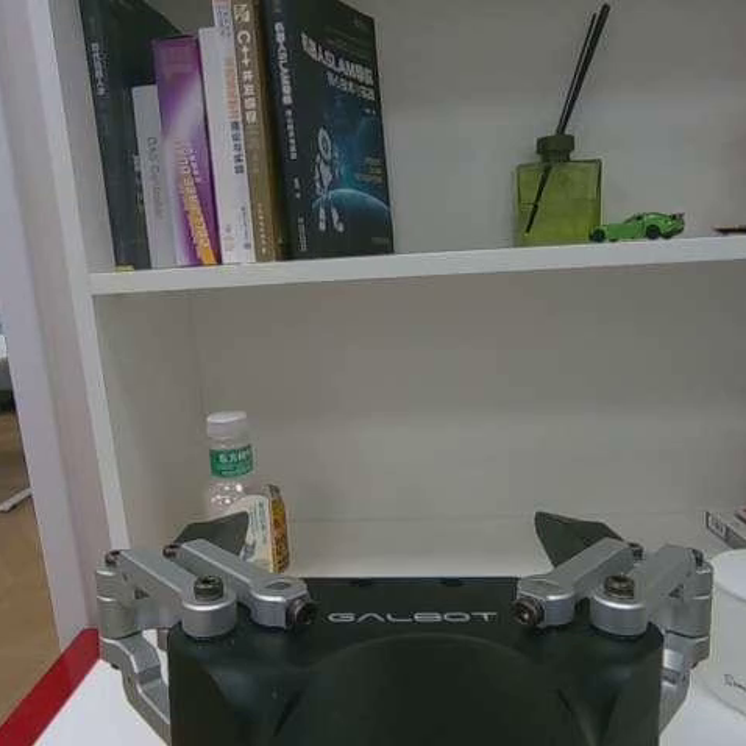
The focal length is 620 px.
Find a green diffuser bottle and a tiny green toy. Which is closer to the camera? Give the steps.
Green diffuser bottle: at (557, 195), depth ≈ 64.2 cm
Tiny green toy: at (639, 228), depth ≈ 49.0 cm
Depths: 49.0 < 64.2
Closer to the camera: tiny green toy
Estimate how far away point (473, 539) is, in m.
0.711
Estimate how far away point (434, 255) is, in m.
0.484
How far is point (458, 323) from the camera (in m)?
0.715
